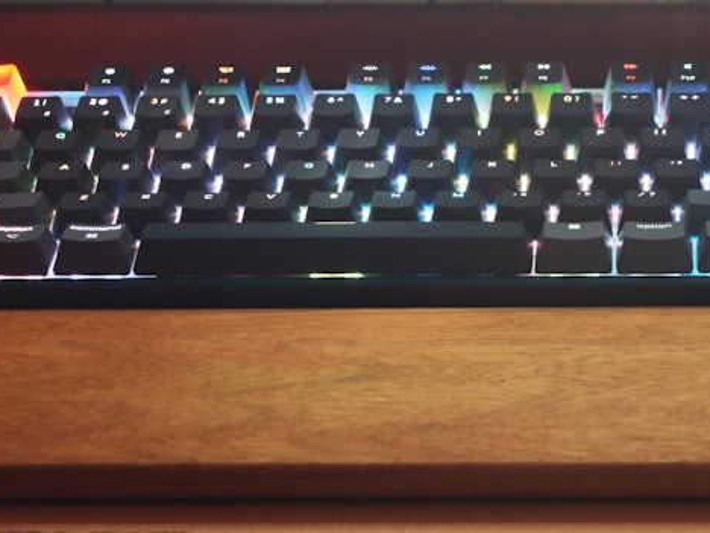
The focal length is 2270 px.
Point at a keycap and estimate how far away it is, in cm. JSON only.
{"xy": [337, 249], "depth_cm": 68.4}
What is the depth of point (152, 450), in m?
0.635
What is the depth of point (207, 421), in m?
0.644
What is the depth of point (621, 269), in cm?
68.0
